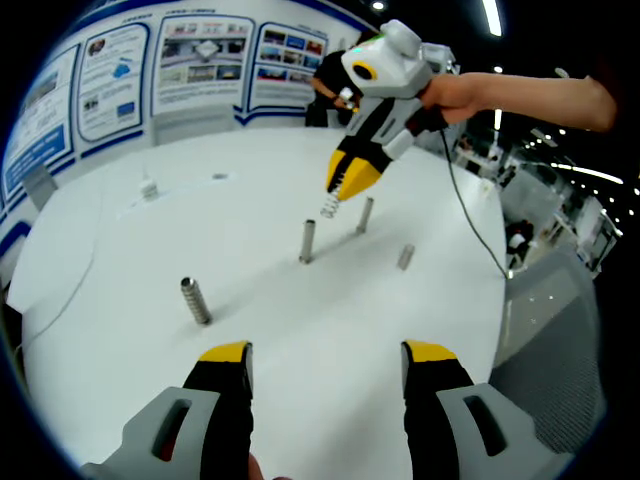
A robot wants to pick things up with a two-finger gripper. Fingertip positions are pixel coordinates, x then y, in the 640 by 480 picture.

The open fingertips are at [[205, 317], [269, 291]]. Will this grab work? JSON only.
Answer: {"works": false, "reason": "finger_hits_object"}

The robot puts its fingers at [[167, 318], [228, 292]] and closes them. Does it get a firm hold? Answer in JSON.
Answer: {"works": true}

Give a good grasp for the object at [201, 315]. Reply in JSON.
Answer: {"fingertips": [[179, 313], [215, 296]]}

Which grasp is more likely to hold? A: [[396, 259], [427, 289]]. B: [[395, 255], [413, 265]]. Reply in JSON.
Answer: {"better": "B", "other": "slips"}

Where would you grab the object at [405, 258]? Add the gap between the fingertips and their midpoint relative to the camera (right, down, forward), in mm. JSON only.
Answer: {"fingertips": [[393, 254], [415, 264]], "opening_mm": 37, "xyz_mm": [117, 21, 290]}

